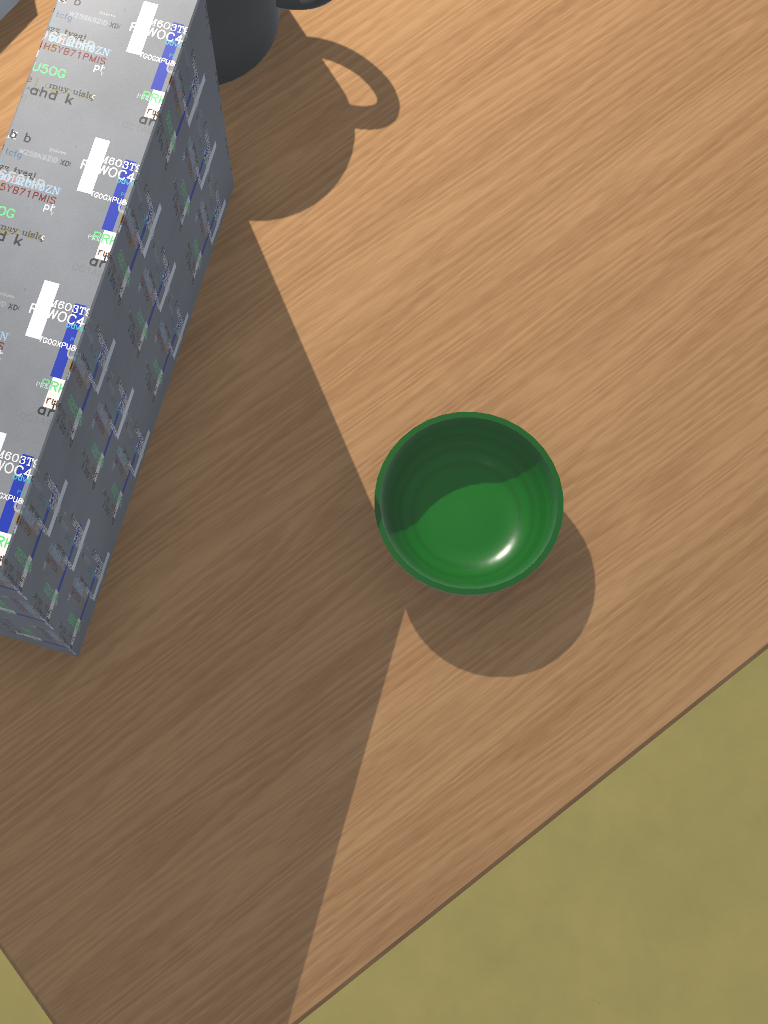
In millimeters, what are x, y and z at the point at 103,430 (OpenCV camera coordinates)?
(-125, -36, 774)

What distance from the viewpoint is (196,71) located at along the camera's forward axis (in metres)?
0.76

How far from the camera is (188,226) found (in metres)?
0.83

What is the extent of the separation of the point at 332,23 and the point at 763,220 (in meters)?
0.26

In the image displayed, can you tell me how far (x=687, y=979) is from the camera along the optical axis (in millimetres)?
1478

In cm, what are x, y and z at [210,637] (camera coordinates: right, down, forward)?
(-8.6, 6.2, 85.9)

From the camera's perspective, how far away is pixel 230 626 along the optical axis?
33.88 inches

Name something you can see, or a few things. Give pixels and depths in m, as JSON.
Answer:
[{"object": "bowl", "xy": [468, 503], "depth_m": 0.875}]

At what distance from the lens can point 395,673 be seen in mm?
856

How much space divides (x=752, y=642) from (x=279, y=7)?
41.5cm

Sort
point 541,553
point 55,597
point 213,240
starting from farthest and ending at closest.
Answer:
point 213,240
point 541,553
point 55,597

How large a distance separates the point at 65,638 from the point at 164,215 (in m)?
0.20

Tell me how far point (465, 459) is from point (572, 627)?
100 mm

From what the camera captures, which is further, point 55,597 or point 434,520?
point 434,520

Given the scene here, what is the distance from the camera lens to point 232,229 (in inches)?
36.00

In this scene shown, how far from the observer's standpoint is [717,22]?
0.95 metres

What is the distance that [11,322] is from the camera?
27.30 inches

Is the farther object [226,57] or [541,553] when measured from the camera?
[226,57]
